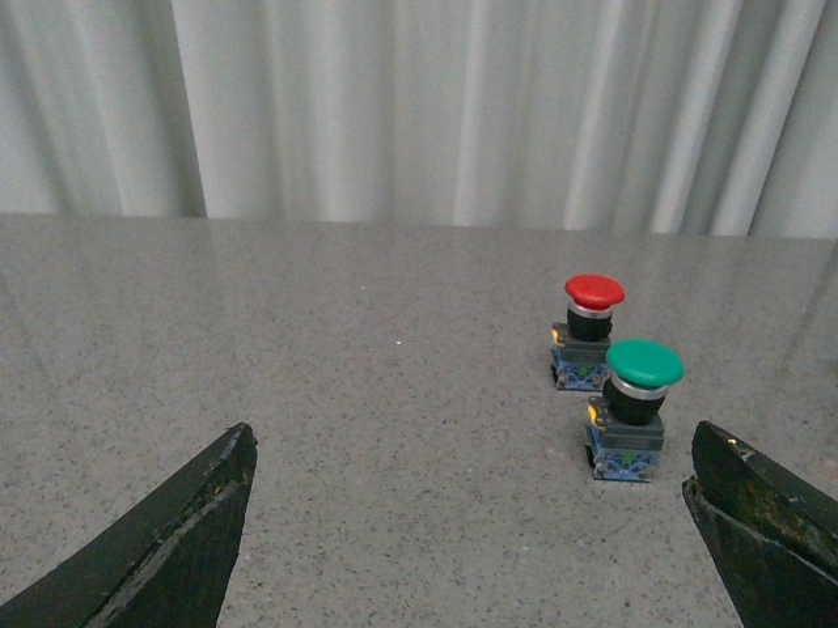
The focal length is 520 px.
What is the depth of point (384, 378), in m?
0.378
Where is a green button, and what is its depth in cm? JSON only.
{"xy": [642, 363], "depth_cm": 26.4}
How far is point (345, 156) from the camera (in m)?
0.638
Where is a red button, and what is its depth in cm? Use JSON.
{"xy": [592, 291], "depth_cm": 33.6}
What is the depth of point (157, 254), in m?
0.576
